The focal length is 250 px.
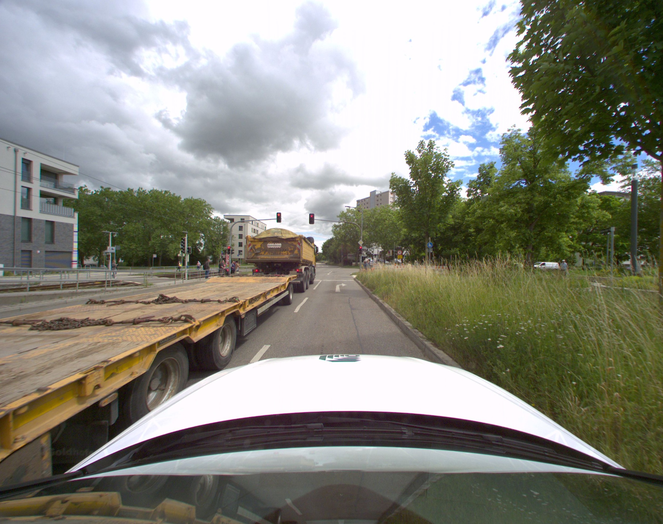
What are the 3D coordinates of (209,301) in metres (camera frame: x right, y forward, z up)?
(-2.00, 3.92, -0.64)

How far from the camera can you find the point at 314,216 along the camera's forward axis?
2478 centimetres

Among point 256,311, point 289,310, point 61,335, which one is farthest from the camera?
point 289,310

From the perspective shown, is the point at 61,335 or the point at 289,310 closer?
the point at 61,335

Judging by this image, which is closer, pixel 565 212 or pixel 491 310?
pixel 491 310

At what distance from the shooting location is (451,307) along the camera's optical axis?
15.9ft

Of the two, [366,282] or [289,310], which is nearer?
[289,310]

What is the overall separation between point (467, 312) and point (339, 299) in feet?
19.7

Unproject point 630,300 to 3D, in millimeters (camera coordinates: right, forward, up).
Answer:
(4394, 3698, -593)

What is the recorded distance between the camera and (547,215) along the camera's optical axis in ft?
56.5

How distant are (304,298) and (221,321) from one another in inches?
276

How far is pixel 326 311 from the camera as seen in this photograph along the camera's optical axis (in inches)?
295

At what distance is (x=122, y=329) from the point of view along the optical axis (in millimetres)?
2345

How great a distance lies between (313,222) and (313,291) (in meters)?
13.4

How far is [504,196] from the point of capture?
18539 mm

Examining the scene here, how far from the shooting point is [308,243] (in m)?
13.8

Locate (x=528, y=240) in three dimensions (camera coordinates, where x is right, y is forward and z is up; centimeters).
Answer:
(1340, 1732, 140)

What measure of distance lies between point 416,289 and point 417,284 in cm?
57

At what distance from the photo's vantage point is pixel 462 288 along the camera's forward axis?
5292mm

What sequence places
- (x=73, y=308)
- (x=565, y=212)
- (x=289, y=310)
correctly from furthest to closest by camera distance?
(x=565, y=212), (x=289, y=310), (x=73, y=308)

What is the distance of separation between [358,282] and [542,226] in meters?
16.2

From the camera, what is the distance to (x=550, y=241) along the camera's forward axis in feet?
67.7

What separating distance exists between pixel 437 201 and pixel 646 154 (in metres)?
7.54
